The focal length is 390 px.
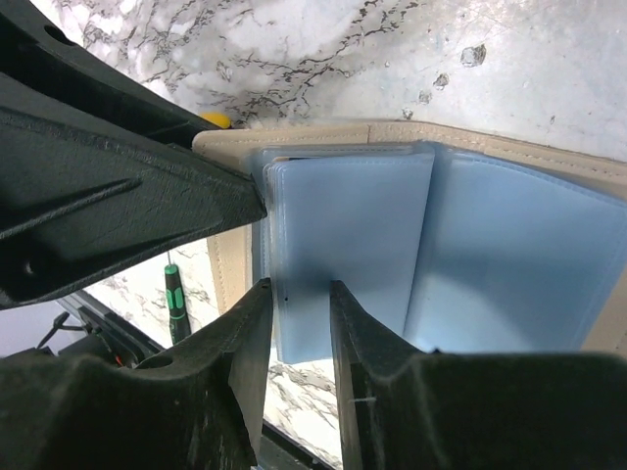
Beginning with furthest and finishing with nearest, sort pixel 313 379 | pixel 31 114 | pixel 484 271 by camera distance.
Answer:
pixel 313 379 → pixel 484 271 → pixel 31 114

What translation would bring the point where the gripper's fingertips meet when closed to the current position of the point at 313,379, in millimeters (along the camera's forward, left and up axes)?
(105, -3, -74)

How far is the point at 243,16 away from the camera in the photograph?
0.169 meters

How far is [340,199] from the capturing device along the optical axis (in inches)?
5.04

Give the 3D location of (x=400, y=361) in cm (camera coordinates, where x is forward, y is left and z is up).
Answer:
(7.1, -1.6, -2.3)

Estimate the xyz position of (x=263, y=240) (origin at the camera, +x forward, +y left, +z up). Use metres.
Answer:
(0.140, 0.019, -0.001)

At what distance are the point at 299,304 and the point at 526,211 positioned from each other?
83 millimetres

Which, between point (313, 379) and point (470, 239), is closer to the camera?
point (470, 239)

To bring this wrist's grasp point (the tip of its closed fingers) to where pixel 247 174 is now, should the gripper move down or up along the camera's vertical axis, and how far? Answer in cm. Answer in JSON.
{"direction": "up", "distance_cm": 4.0}

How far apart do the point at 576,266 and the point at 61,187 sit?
0.496 ft

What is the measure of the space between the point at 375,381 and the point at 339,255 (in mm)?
99

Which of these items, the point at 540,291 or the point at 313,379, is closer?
the point at 540,291

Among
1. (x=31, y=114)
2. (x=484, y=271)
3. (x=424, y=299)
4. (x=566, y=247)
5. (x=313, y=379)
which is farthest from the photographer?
(x=313, y=379)

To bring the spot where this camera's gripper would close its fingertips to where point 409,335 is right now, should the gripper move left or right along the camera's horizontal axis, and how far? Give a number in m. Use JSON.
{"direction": "right", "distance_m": 0.047}

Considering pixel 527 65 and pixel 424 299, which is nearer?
pixel 527 65

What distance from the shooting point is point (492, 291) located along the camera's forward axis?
13.4 cm

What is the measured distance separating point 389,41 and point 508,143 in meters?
0.054

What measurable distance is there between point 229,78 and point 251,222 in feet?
0.337

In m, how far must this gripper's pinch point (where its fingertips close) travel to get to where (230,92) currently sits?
0.110

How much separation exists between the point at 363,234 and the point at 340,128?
0.042 meters

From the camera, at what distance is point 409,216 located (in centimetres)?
13.7

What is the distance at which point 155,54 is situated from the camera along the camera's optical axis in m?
0.222

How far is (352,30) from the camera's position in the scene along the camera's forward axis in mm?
139

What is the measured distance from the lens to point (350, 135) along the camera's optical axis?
14.6cm

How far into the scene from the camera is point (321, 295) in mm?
146

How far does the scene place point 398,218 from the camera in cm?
13.7

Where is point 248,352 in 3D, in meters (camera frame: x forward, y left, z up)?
(0.092, 0.016, -0.028)
